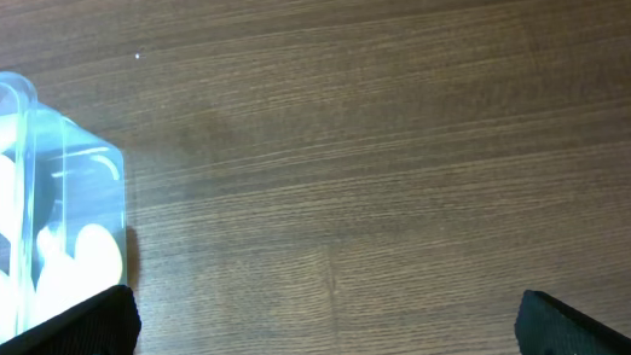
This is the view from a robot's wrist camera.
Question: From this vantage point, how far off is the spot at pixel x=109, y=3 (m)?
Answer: Its depth is about 0.338 m.

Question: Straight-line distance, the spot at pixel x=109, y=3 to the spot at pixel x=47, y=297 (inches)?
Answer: Approximately 9.6 in.

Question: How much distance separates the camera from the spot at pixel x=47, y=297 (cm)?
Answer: 28.5 cm or so.

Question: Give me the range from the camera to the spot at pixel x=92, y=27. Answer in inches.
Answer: That's 13.2 in.

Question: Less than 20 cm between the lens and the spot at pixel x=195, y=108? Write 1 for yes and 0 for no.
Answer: 0

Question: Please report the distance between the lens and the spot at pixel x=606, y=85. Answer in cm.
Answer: Maybe 25.9 cm.

